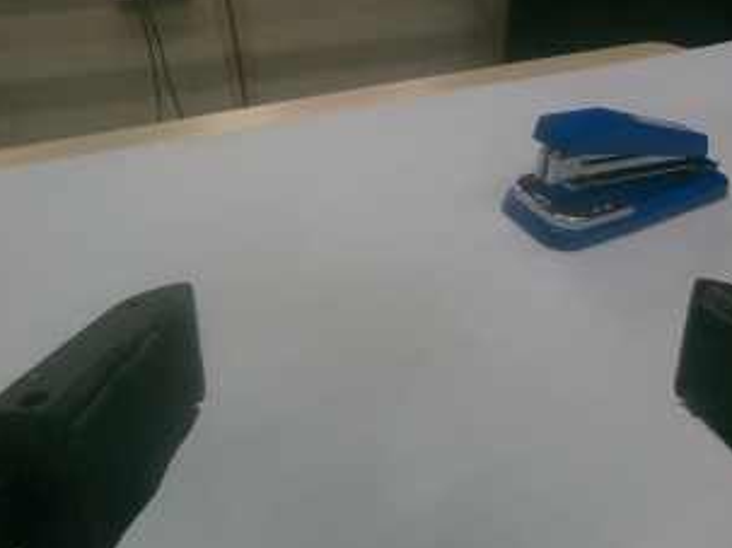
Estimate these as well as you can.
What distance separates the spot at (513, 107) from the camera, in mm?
420 mm
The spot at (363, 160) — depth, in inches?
13.9 in
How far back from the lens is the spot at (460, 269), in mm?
256 mm
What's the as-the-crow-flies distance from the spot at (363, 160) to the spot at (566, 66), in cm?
34.7 cm
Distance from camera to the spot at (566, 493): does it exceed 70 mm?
Yep
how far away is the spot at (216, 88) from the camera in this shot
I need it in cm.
142.1 cm
